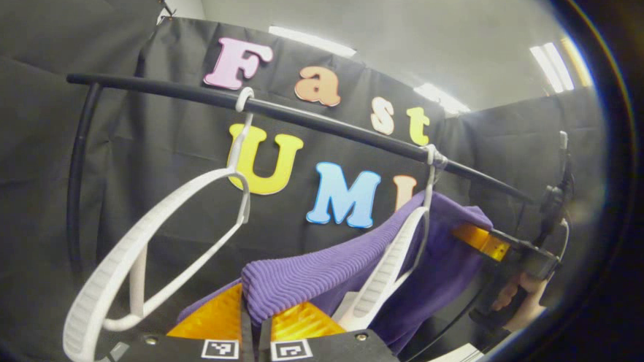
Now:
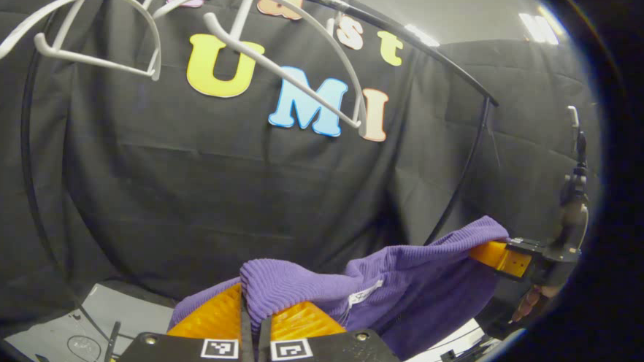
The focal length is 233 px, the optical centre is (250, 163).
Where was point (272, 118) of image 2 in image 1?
[310, 215]
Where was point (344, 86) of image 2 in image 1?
[377, 177]
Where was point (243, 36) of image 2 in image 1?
[282, 127]
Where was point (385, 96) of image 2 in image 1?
[413, 181]
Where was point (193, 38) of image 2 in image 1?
[233, 128]
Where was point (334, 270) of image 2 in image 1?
hidden
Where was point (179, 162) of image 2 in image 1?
[218, 256]
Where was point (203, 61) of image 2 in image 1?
[243, 156]
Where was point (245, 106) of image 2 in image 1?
[284, 203]
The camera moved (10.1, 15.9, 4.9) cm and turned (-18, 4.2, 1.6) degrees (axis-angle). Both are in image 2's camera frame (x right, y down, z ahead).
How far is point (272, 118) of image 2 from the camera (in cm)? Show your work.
In image 1: (310, 215)
Lens distortion: too large to triangulate
Estimated depth ≈ 102.7 cm
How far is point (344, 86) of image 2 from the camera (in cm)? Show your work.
In image 1: (377, 177)
Lens distortion: too large to triangulate
Estimated depth ≈ 107.9 cm
